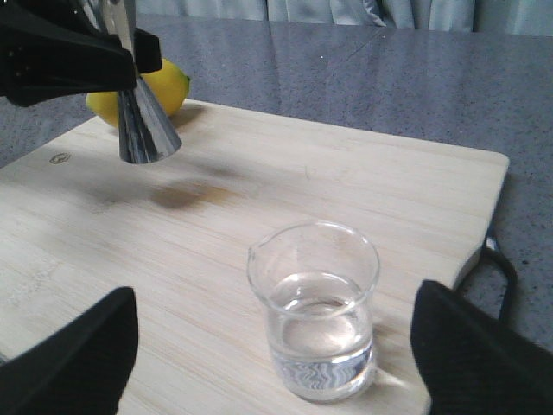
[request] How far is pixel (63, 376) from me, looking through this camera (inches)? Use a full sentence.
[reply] From the viewpoint of this photo, pixel (63, 376) is 3 in away.
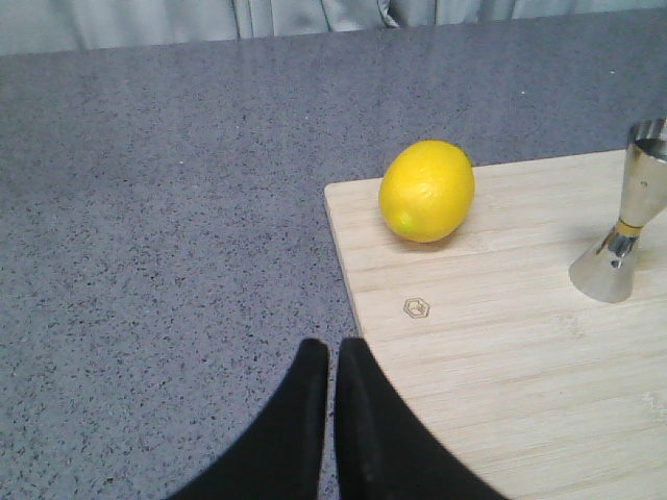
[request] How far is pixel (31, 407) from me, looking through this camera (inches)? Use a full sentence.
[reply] From the viewpoint of this photo, pixel (31, 407) is 12 in away.
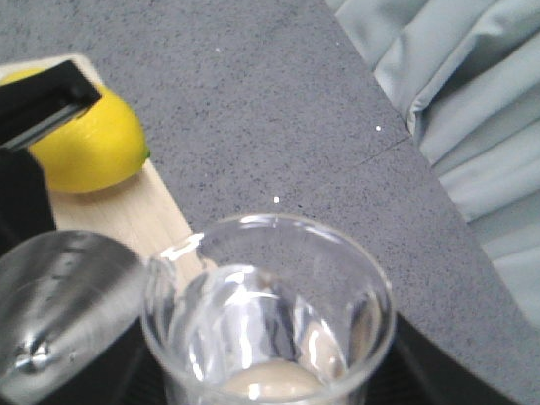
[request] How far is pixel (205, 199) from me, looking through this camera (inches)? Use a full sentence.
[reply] From the viewpoint of this photo, pixel (205, 199) is 14 in away.
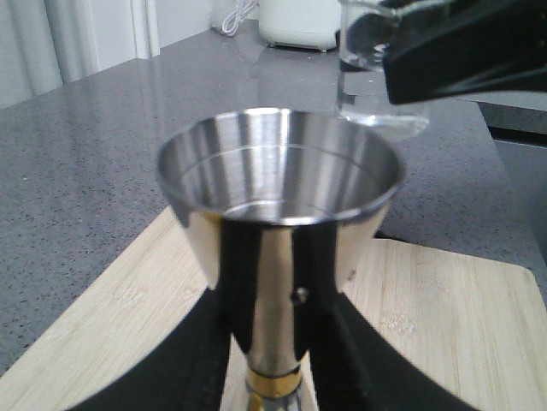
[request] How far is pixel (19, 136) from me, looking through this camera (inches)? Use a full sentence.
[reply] From the viewpoint of this photo, pixel (19, 136) is 19 in away.
